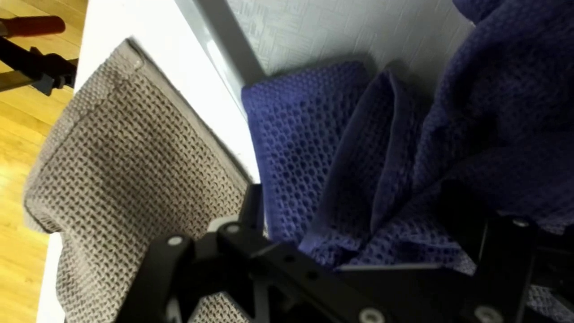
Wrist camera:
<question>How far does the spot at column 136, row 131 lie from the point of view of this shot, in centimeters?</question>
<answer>20.9 centimeters.</answer>
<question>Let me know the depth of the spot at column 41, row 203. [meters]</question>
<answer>0.204 meters.</answer>
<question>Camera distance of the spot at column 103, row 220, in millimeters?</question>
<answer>201 millimeters.</answer>
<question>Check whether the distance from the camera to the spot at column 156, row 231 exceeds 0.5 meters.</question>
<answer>Nope.</answer>
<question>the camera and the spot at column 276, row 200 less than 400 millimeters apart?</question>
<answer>Yep.</answer>
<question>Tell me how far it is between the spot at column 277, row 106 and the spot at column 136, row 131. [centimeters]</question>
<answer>9.9 centimeters.</answer>
